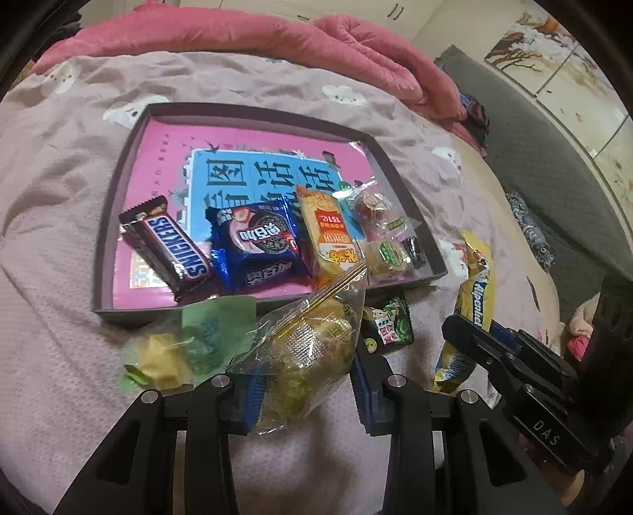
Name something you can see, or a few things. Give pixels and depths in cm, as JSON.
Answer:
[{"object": "yellow Alpenliebe bag", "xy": [471, 301], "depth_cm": 13.1}, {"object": "small green-and-black packet", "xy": [390, 325], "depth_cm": 18.7}, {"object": "green-wrapped yellow snack", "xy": [178, 349], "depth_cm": 11.2}, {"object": "dark shallow tray", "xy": [119, 174], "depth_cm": 13.6}, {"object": "orange cracker pack", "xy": [328, 234], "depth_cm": 18.9}, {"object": "blue Oreo pack", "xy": [257, 246], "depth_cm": 15.4}]

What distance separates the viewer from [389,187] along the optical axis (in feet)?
0.962

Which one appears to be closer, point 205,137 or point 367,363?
point 367,363

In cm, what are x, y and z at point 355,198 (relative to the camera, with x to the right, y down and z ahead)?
(4.6, -7.7, 24.8)

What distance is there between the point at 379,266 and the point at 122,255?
0.206m

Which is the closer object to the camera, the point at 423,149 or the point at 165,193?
the point at 165,193

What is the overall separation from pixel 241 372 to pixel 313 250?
0.383ft

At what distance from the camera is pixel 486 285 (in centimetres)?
12.9

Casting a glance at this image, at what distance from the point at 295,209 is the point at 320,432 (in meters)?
0.173

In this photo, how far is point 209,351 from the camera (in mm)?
124

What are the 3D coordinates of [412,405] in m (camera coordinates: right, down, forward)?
(0.032, 0.042, 0.064)

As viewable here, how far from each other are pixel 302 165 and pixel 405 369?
0.232 metres

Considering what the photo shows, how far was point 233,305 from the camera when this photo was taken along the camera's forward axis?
12.6 centimetres

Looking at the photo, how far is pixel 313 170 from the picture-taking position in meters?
0.258

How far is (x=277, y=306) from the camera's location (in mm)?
145

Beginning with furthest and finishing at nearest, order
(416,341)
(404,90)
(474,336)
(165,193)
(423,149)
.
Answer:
(404,90) → (423,149) → (416,341) → (165,193) → (474,336)

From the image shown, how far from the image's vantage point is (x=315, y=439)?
0.452 feet

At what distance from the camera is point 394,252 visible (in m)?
0.214
